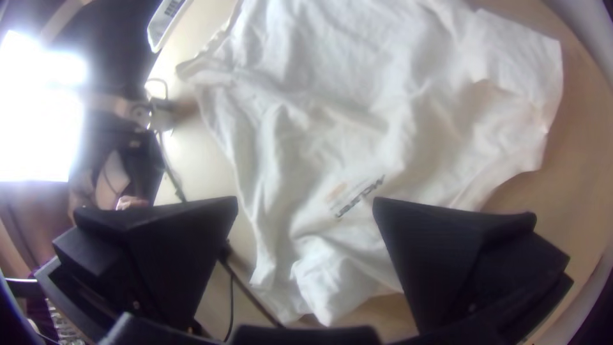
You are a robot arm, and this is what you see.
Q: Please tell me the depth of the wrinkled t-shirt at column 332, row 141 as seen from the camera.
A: around 11.0 inches
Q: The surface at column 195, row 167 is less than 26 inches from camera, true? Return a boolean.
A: true
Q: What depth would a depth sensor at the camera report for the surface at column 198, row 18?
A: around 18.5 inches
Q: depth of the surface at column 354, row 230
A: around 9.9 inches
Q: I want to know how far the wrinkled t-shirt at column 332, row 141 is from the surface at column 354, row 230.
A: around 4.6 inches
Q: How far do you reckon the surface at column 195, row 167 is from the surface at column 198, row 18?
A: around 15.9 inches
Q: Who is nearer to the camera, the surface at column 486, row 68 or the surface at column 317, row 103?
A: the surface at column 486, row 68
